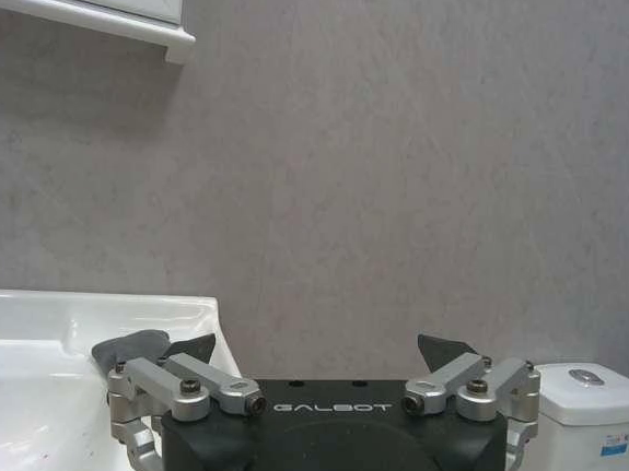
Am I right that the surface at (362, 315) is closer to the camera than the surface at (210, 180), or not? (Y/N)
N

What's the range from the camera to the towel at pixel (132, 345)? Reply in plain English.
Seen from the camera, the towel at pixel (132, 345) lies at a depth of 565mm.

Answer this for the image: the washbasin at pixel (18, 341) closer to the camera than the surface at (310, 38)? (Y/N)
Y

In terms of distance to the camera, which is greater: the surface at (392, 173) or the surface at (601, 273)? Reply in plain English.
Between the surface at (392, 173) and the surface at (601, 273), the one lying at greater depth is the surface at (601, 273).

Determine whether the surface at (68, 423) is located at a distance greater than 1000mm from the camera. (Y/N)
N

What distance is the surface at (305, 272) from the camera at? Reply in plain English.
Measured from the camera, the surface at (305, 272) is 780mm away.

